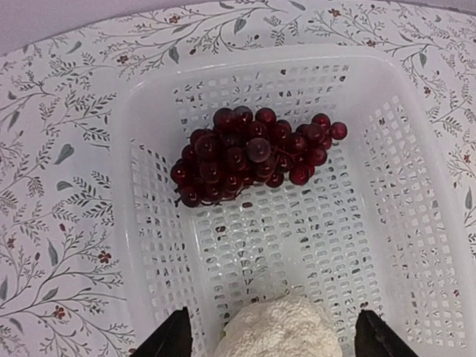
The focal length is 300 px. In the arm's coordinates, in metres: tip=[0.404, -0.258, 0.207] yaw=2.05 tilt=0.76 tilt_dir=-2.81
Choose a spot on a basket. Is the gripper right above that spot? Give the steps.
Basket: at (369, 235)
Where the gripper would land: (246, 286)
Gap right in the picture ~ 0.135 m
Gap up in the picture ~ 0.051 m
Picture right, in the arm's axes = (cos(yaw), sin(yaw)) = (cos(2.05), sin(2.05)) = (-0.461, 0.887)
Picture up, in the arm's axes = (-sin(yaw), cos(yaw)) = (-0.887, -0.461)
Move = gap right * picture right + gap up * picture up = 0.135 * (-0.461, 0.887) + 0.051 * (-0.887, -0.461) = (-0.107, 0.096) m
Target = tip + move = (0.404, -0.258) + (-0.107, 0.096) = (0.297, -0.162) m
Distance to move = sqrt((-0.107)**2 + 0.096**2) = 0.144 m
Lined up (within 0.02 m)? 0.144 >= 0.02, so no
